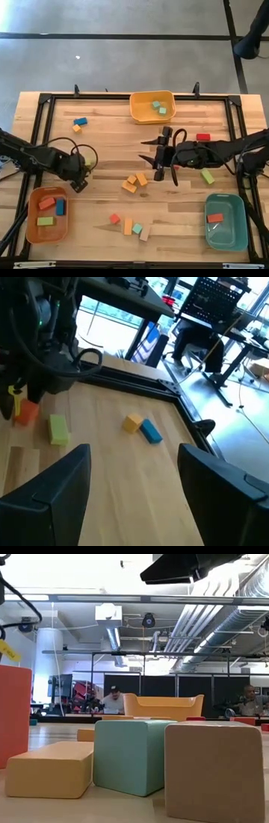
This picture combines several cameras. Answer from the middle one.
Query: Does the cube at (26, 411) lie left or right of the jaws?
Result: left
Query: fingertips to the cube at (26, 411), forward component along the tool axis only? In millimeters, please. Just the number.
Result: 290
